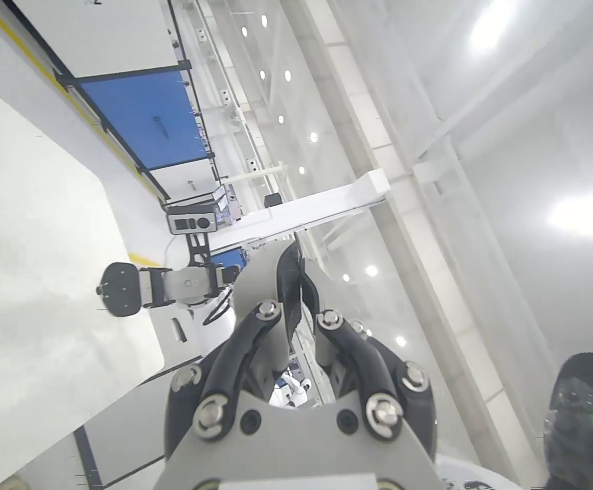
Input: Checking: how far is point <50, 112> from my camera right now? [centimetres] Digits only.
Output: 151.8
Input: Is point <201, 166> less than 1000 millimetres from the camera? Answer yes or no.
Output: no
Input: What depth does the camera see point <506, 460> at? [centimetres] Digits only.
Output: 226.3
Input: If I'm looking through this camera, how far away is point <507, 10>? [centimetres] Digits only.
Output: 173.8
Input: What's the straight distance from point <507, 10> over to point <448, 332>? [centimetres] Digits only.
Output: 297.8
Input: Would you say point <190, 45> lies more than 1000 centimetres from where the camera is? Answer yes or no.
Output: no
